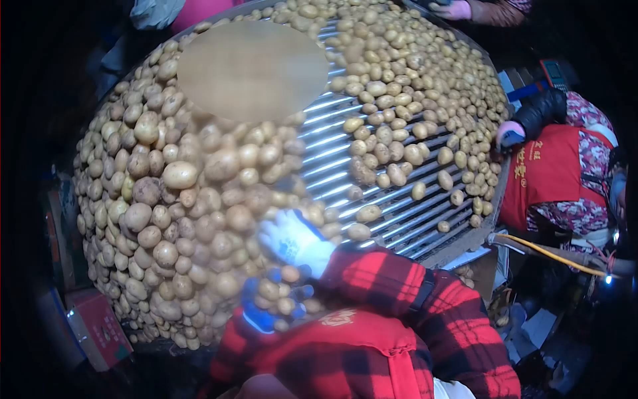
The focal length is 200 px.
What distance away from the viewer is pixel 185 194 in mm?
272

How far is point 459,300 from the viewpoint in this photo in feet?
0.751

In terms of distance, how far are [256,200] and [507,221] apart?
84.3cm

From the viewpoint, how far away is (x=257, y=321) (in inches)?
11.37

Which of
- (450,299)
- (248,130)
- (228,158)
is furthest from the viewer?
(248,130)

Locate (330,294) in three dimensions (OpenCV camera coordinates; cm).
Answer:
(0.0, 21.2, 44.9)

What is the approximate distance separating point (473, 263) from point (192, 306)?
88.6 centimetres

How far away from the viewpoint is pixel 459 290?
240 millimetres

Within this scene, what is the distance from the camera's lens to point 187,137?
302 millimetres

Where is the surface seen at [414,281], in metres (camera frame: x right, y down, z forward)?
(0.126, 0.117, 0.274)

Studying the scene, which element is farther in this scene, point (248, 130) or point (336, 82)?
point (336, 82)

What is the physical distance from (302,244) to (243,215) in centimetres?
11.5

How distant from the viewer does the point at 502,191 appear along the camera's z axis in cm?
50.0

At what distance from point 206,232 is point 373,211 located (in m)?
0.350

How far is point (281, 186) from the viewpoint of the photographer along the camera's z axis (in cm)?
41.8

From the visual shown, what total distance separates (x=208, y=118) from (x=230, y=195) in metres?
0.162

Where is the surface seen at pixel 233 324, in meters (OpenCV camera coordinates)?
(-0.175, 0.217, 0.292)

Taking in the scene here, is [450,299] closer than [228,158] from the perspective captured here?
Yes

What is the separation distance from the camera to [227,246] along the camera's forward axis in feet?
1.052

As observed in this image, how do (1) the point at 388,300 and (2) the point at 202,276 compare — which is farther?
(2) the point at 202,276

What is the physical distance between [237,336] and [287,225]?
0.753 ft

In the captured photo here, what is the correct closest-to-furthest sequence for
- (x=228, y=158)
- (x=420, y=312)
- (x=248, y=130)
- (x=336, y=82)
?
(x=420, y=312), (x=228, y=158), (x=248, y=130), (x=336, y=82)

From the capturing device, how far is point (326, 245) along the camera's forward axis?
0.342m
